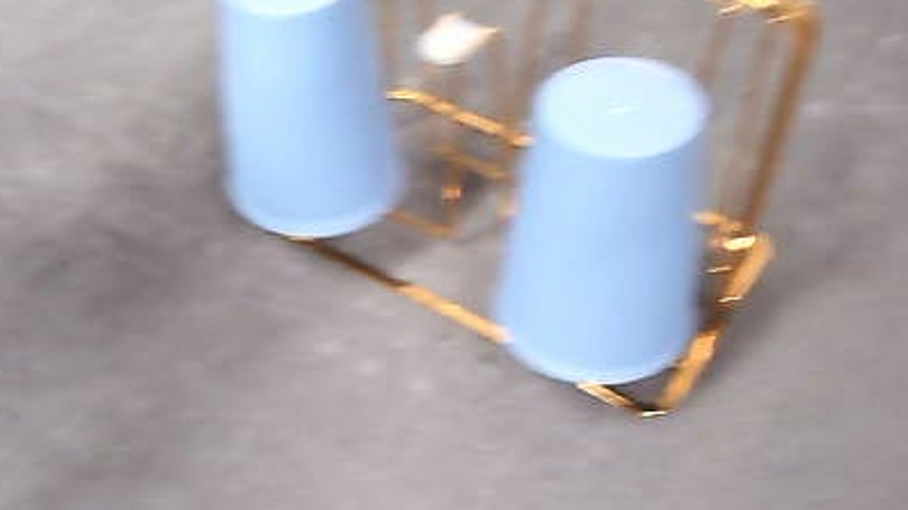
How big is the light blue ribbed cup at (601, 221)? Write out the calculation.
True size ≈ 12.3 cm
Edge pixels: (594, 380), (610, 58)
Size in pixels = sqrt((610 - 594)^2 + (380 - 58)^2) = 322 px
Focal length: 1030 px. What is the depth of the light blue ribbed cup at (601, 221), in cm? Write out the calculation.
Distance = focal length * true size / size in pixels = 1030 * 12.3 / 322 = 39.3 cm
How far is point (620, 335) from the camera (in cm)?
39.6
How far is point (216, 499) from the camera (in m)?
0.437
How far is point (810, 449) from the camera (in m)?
0.440
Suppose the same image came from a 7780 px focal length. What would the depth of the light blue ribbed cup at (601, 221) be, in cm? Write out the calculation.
Distance = focal length * true size / size in pixels = 7780 * 12.3 / 322 = 297.2 cm
